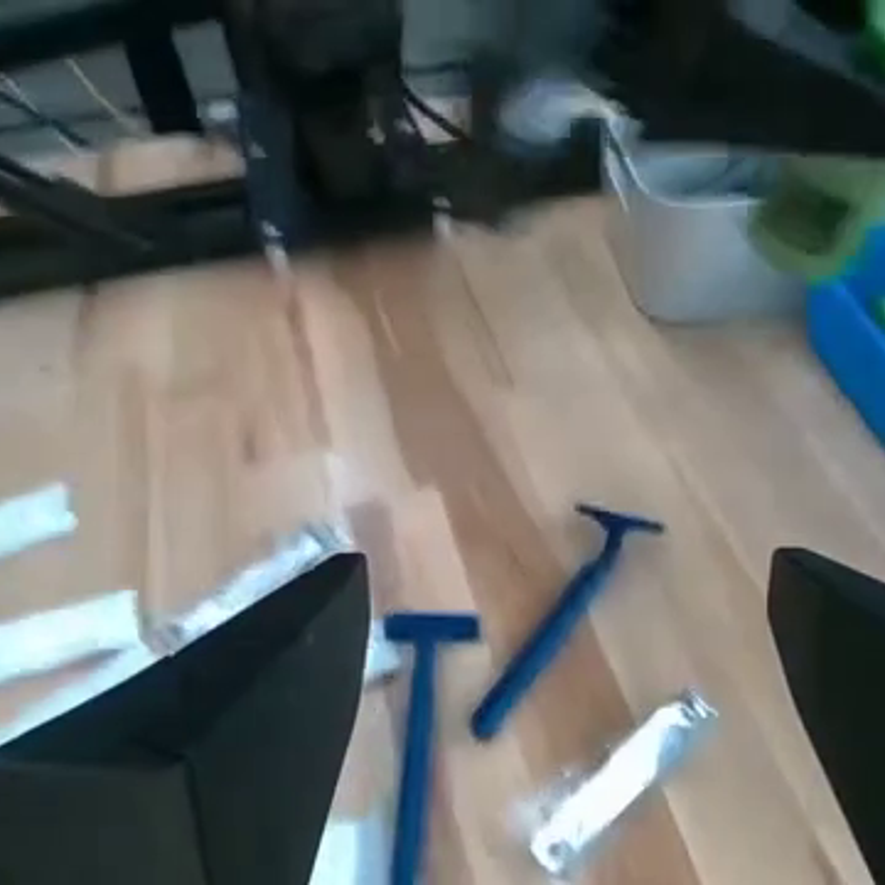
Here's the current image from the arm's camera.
### As seen in this image, should the gripper go down or up to line up with the silvery foil tube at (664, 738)?
down

### right or left: the silvery foil tube position relative to gripper in the photo?
right

